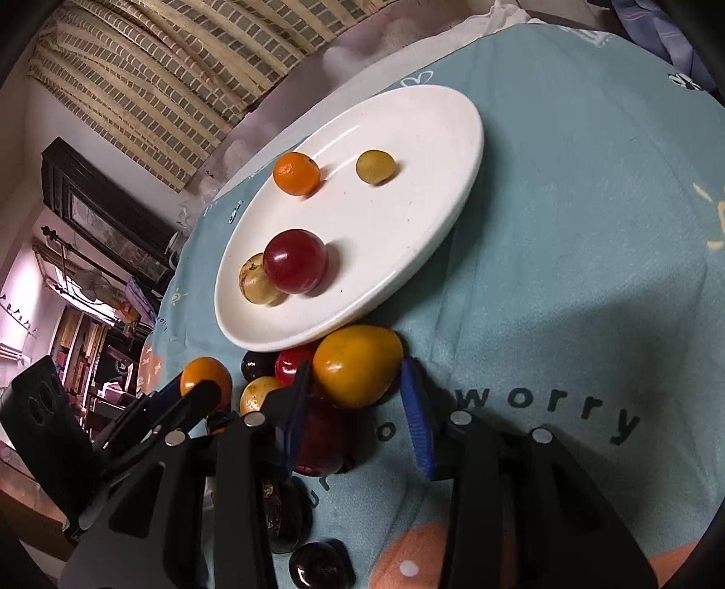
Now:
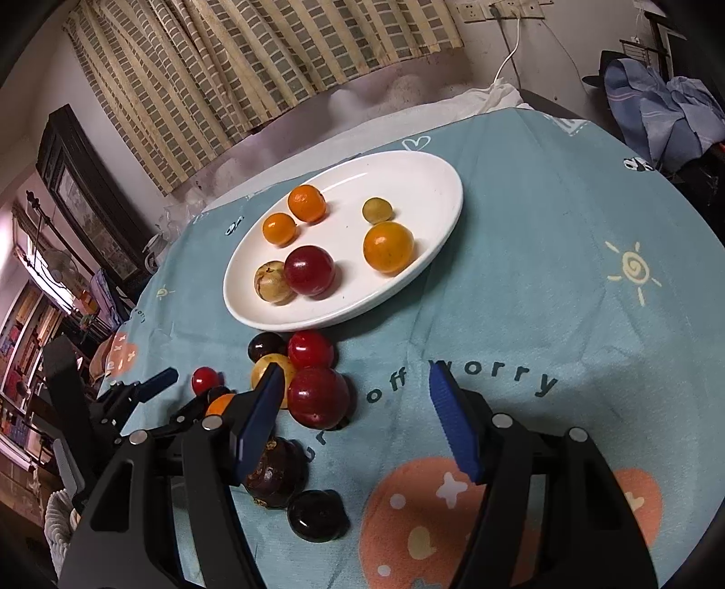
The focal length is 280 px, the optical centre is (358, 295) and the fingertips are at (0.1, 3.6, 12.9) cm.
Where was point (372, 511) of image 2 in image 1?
[380, 573]
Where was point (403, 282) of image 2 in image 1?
[417, 262]
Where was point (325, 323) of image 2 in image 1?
[318, 334]
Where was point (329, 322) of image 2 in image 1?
[324, 332]
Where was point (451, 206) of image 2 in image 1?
[469, 143]
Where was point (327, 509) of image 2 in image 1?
[329, 567]
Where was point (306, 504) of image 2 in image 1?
[306, 560]
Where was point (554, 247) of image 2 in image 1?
[626, 193]
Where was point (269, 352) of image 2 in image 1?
[261, 374]
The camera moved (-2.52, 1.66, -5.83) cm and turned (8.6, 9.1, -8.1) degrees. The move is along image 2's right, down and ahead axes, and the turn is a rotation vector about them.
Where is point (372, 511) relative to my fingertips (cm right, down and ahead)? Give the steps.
Match in image 1: (380, 573)
Lens distortion: too large to triangulate
Depth ~ 11.4 cm
Right of the camera ~ 0.7 cm
Down from the camera ~ 11.3 cm
Offset = (right, down, depth) - fingertips = (0.7, 11.3, 11.4) - (0.1, 3.6, 12.9) = (0.6, 7.7, -1.5) cm
Would the fingertips close on that exact spot? no
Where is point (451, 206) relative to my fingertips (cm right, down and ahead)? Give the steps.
Match in image 1: (469, 143)
Lens distortion: too large to triangulate
Depth ~ 20.1 cm
Right of the camera ~ 7.2 cm
Down from the camera ~ -7.0 cm
Offset = (right, down, depth) - fingertips = (7.2, -7.0, 20.1) - (0.1, 3.6, 12.9) = (7.1, -10.6, 7.2) cm
Would the fingertips close on that exact spot? no
